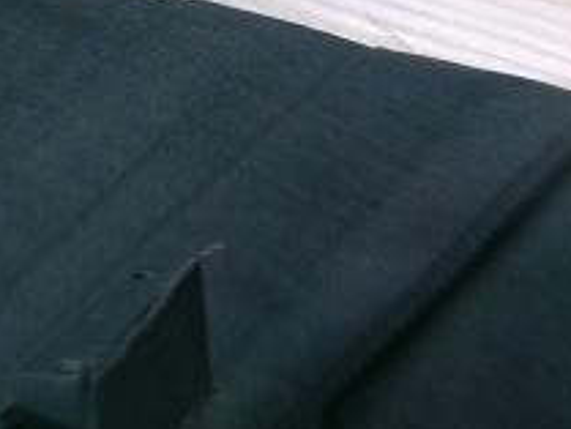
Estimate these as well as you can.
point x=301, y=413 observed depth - 11.6 cm.
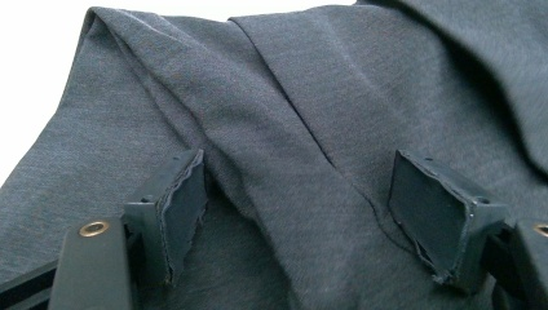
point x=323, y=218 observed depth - 10.0 cm.
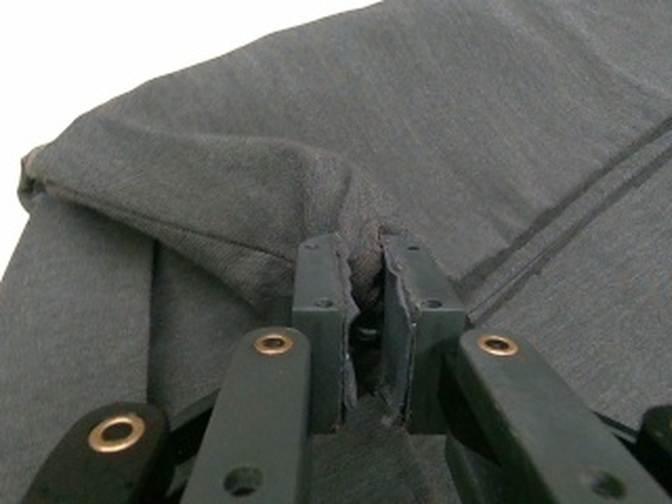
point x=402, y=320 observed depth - 8.6 cm.
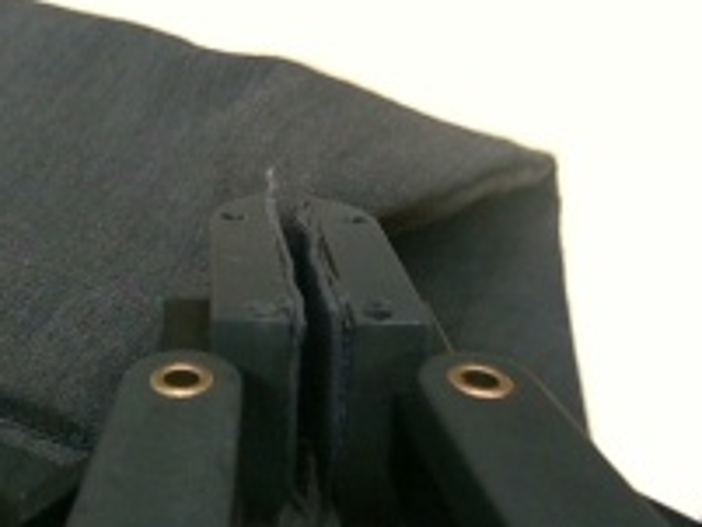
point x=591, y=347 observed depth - 19.5 cm.
